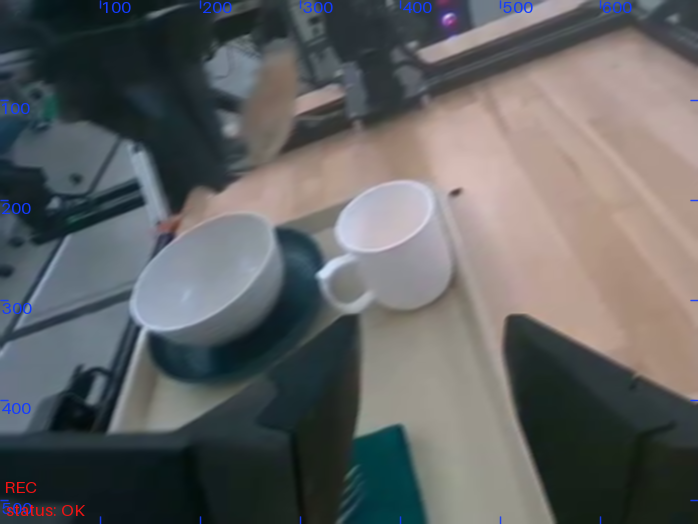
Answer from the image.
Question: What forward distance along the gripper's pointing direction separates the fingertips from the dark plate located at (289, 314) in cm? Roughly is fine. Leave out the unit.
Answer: 31

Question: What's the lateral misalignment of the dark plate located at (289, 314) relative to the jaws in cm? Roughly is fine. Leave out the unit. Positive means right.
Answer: -11

